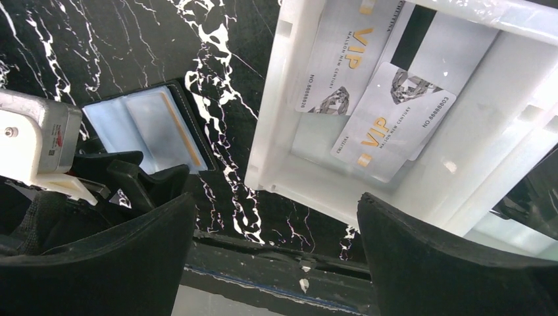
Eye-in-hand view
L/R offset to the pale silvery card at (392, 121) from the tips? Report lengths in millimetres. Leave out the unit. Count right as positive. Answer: 86
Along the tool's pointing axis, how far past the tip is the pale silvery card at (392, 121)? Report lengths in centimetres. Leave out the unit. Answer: 7.4
